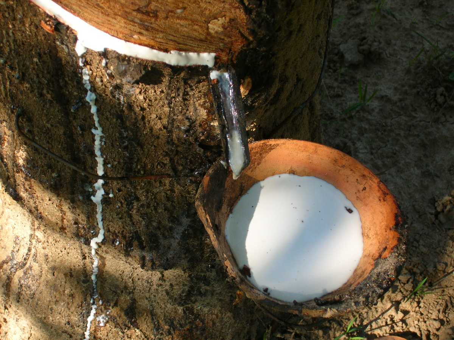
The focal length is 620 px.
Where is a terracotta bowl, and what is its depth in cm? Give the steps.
Pixel: (344, 181)
Endpoints: (210, 168), (402, 264)
Size in the image = sqrt((402 - 210)^2 + (264 - 168)^2) = 215 px
Real size ≈ 13.7 cm
Distance from the camera = focal length * real size / size in the image = 620 * 13.7 / 215 = 39.5 cm
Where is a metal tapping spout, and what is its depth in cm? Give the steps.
Pixel: (230, 118)
Endpoints: (222, 70), (240, 174)
Size in the image = sqrt((240 - 222)^2 + (174 - 70)^2) = 106 px
Real size ≈ 6.0 cm
Distance from the camera = focal length * real size / size in the image = 620 * 6.0 / 106 = 35.1 cm
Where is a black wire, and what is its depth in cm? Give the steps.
Pixel: (80, 169)
Endpoints: (16, 129), (195, 176)
Size in the image = sqrt((195 - 16)^2 + (176 - 129)^2) = 185 px
Real size ≈ 12.0 cm
Distance from the camera = focal length * real size / size in the image = 620 * 12.0 / 185 = 40.2 cm
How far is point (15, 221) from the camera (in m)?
0.496
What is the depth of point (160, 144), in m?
0.396
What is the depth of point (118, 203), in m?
0.418
